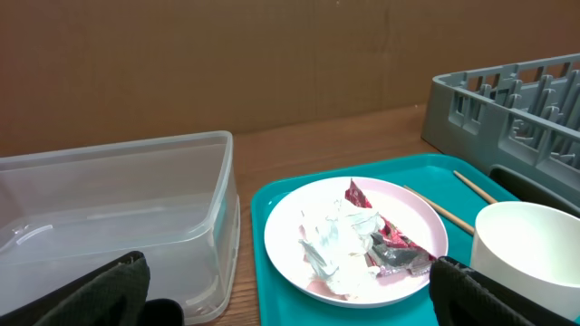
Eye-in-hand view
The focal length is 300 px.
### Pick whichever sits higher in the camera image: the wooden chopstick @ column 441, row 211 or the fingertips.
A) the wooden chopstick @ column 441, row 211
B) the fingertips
A

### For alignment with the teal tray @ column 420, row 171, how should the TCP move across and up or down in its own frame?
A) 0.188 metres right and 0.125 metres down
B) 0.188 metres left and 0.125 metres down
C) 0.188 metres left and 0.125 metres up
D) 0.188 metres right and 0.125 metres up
A

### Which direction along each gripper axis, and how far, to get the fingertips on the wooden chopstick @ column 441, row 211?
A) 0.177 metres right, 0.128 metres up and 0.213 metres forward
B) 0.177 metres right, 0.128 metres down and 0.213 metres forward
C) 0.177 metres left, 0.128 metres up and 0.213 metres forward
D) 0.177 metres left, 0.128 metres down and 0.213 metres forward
B

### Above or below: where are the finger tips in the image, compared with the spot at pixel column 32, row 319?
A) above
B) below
A

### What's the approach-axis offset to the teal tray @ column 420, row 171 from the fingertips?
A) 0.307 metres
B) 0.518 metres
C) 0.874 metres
A

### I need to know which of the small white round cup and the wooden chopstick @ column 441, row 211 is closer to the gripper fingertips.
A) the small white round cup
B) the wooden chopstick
A

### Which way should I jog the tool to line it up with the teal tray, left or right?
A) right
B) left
A

